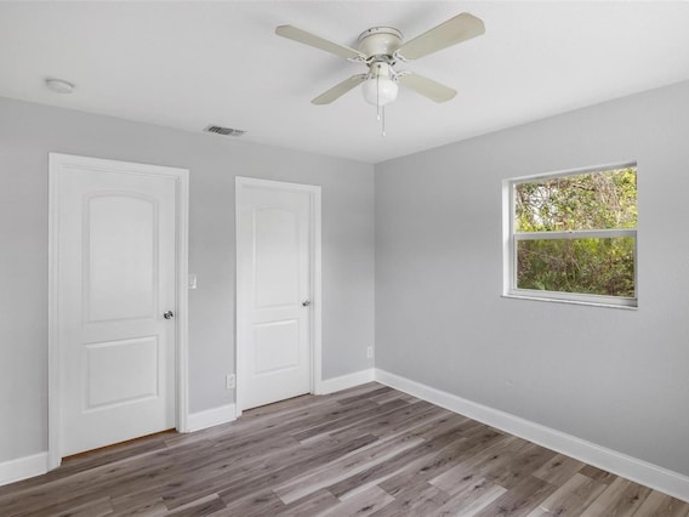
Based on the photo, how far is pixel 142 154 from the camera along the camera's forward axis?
9.86 ft

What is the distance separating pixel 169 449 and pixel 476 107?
10.8 ft

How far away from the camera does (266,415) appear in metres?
3.50

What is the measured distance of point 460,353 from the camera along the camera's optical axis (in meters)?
3.53

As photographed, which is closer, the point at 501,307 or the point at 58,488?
the point at 58,488

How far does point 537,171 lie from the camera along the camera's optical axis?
9.71 feet

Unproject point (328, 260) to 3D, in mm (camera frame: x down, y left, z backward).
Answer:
(19, 170, -4076)

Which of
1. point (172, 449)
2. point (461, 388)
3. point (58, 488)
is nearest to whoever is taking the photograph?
point (58, 488)

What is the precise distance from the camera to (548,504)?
2.25 metres

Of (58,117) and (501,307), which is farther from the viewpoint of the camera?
(501,307)

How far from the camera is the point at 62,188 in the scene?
2.72 metres

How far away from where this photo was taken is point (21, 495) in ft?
7.74

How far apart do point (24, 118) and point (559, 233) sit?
378 centimetres

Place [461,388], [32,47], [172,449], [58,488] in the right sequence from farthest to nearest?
[461,388]
[172,449]
[58,488]
[32,47]

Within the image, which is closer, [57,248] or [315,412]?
[57,248]

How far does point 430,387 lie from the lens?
150 inches

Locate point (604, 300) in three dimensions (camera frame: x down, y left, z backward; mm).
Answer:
(289, -1795, -2692)

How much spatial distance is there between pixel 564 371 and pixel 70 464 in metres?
3.50

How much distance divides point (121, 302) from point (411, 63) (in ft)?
8.55

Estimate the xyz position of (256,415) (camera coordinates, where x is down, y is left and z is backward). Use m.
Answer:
(1.40, 0.78, -3.51)

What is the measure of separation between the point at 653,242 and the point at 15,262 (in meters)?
4.00

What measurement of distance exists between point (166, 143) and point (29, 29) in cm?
133

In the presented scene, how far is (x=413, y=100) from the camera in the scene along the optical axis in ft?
8.52
